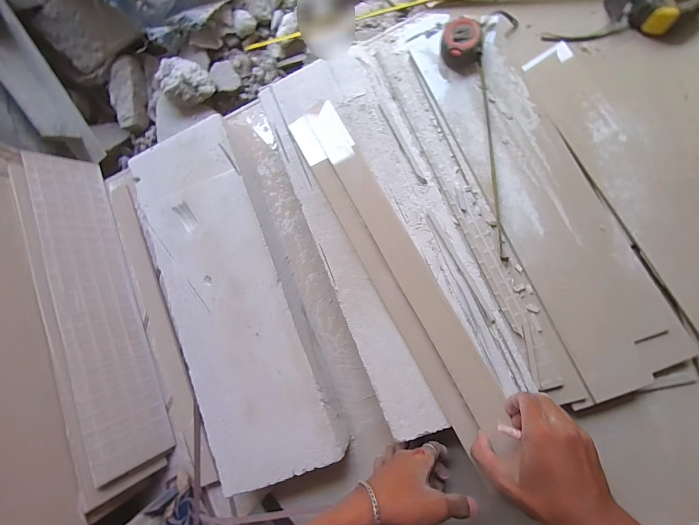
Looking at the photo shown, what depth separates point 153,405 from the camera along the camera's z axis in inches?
22.03

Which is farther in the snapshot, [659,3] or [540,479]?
[659,3]

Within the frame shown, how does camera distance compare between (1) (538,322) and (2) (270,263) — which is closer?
(1) (538,322)

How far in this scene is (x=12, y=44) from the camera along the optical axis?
2.004 feet

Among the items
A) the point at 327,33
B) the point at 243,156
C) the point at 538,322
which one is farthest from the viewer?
the point at 327,33

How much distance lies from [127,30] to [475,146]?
75.0cm

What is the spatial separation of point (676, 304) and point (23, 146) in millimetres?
1171

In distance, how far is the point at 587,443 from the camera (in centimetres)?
30.7

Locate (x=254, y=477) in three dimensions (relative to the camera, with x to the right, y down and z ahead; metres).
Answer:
(-0.140, 0.317, 0.461)

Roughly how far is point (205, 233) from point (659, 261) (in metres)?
0.68

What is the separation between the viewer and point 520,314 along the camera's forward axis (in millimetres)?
435

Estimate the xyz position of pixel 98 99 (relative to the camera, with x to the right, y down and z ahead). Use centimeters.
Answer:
(-60.3, -38.9, 74.8)

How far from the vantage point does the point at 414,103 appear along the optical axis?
507 mm

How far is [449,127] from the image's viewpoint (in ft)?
1.62

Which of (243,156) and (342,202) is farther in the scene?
(243,156)

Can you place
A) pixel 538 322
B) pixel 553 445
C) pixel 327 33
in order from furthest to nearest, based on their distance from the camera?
pixel 327 33 > pixel 538 322 > pixel 553 445

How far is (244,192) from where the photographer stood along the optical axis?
1.700 ft

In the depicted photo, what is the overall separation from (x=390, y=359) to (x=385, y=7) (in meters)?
0.74

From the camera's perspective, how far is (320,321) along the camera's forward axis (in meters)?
0.55

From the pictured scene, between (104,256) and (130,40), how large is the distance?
0.47 metres

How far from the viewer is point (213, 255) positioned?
0.52m

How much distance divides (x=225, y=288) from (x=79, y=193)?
0.38m

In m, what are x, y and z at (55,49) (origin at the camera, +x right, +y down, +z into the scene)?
(-0.603, -0.438, 0.641)
